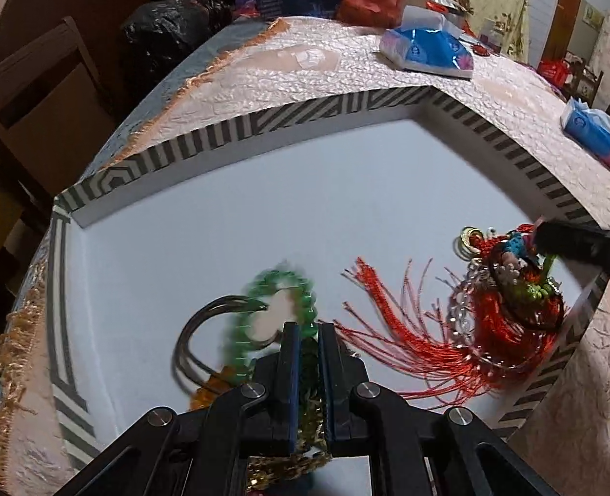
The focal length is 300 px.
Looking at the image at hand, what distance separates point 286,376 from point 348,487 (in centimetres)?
6.5

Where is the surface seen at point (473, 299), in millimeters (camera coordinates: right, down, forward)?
(94, 28, 146)

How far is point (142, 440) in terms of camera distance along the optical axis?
0.178ft

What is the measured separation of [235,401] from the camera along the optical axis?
0.072m

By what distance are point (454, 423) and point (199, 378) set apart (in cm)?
10.6

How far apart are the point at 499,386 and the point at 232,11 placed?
3.857ft

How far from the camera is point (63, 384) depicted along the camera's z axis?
0.084m

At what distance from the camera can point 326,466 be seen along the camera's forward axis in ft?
0.326

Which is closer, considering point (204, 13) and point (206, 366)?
point (206, 366)

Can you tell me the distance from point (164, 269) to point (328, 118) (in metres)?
0.163

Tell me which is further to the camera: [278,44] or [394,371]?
[278,44]

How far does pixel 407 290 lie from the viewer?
15.0cm

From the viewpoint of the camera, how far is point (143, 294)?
0.144 m

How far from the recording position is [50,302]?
0.340ft

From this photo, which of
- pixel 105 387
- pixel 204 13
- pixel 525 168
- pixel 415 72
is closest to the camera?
pixel 105 387

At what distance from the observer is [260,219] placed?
0.580 ft

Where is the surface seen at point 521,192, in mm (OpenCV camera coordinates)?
(178, -48, 199)
